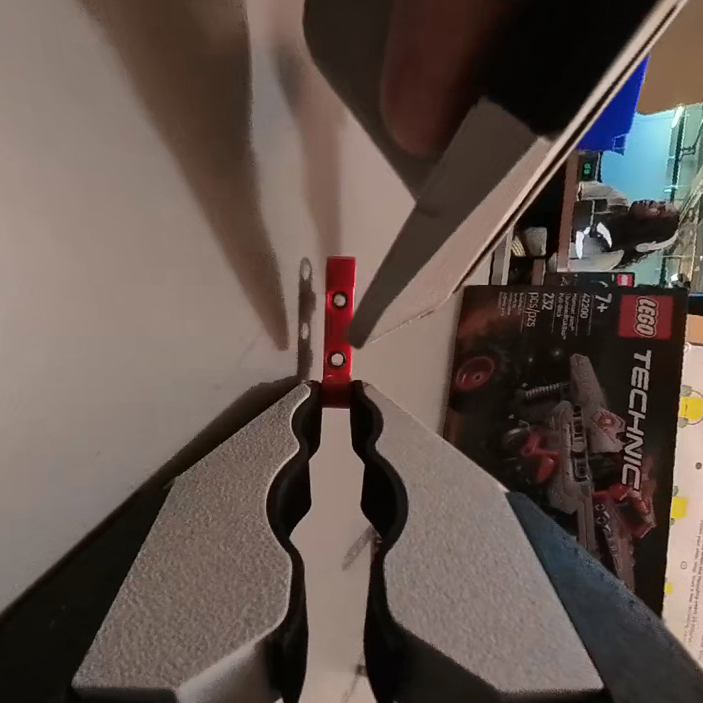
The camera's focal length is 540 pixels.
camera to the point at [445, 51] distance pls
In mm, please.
102 millimetres.
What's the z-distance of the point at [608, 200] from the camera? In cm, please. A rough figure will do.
218 centimetres.
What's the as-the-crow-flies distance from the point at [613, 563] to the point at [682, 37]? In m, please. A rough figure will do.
1.98 metres.
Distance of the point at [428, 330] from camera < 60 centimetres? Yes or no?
Yes.
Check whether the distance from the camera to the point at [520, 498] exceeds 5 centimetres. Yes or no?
Yes.
